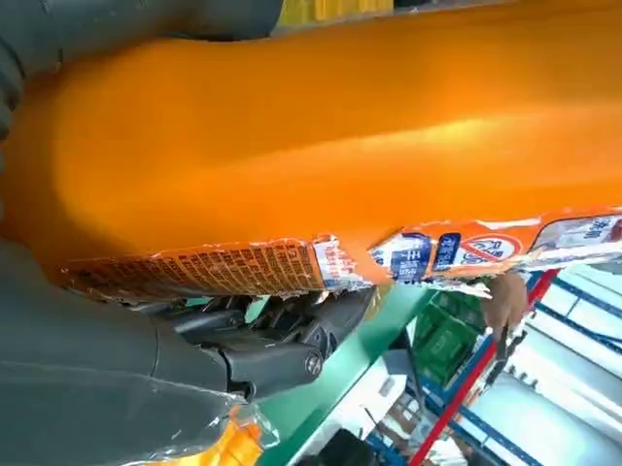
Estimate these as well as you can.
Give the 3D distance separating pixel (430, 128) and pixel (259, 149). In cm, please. Approximately 3 centimetres.
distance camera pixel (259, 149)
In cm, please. Approximately 8 centimetres.
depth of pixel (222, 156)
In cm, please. Approximately 8 centimetres.
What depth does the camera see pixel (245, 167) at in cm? Approximately 8 centimetres.
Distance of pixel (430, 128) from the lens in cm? Approximately 8 centimetres.
